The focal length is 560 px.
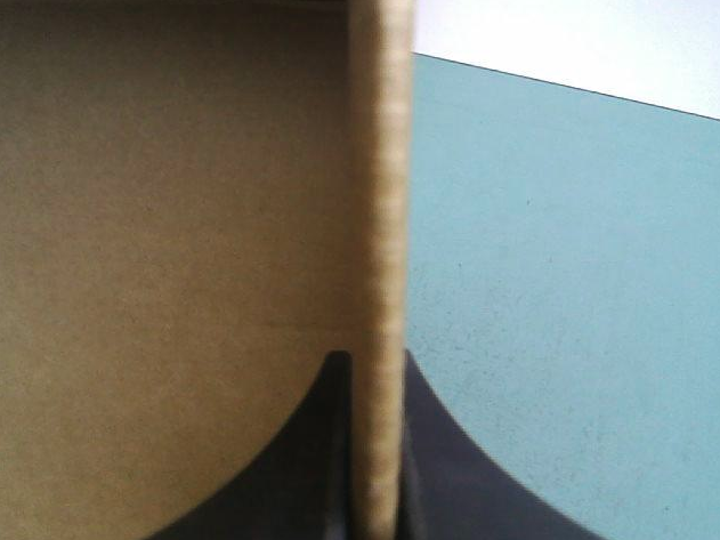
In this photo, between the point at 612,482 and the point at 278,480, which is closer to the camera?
the point at 278,480

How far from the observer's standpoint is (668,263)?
1.562ft

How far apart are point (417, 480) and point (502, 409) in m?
0.37

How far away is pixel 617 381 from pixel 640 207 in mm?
161

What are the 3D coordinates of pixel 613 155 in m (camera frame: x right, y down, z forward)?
(0.233, -0.105, 0.518)

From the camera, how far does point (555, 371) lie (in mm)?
437

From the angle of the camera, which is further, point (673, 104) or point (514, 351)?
point (673, 104)

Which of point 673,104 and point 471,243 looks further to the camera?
point 673,104

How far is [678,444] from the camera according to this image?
419mm

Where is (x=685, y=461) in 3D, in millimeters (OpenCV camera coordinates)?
(233, 137, 415)

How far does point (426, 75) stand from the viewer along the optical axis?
0.55m

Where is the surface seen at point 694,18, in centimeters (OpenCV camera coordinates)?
(31.1, -23.4, 51.7)

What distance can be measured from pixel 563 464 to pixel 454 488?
0.38m

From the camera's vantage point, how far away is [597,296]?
0.46 m

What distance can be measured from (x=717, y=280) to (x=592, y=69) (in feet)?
0.75

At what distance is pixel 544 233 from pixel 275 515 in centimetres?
45.5

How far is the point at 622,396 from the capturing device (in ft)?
1.42

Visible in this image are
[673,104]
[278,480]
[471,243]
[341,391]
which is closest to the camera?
[278,480]

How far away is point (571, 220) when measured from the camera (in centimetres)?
48.9

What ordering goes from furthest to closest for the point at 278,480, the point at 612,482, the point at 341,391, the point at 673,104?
the point at 673,104, the point at 612,482, the point at 341,391, the point at 278,480

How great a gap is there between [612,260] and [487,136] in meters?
0.16

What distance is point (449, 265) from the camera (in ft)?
1.54

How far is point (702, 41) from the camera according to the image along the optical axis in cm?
52.4
